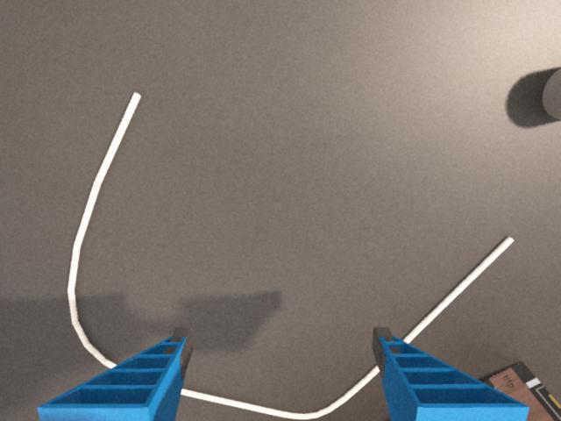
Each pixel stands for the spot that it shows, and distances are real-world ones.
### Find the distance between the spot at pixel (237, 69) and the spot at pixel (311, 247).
10.0 cm

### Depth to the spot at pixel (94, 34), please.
18.3 cm

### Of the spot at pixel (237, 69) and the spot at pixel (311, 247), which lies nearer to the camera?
The spot at pixel (237, 69)

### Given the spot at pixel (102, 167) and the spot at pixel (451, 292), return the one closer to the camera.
The spot at pixel (102, 167)

